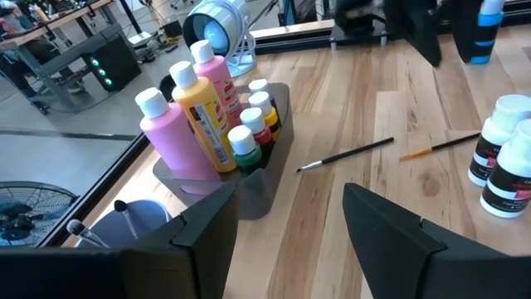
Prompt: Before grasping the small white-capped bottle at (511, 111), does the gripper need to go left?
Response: no

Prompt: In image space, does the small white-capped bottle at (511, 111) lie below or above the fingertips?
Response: above

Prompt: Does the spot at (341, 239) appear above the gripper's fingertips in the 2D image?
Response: no

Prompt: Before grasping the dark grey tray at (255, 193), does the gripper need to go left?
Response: yes

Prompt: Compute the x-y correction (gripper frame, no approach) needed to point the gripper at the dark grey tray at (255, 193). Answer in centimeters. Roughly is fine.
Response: left by 2 cm, down by 9 cm

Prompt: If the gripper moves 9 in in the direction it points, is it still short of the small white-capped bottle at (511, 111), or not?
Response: no

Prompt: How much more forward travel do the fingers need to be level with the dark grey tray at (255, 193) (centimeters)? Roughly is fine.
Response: roughly 17 cm

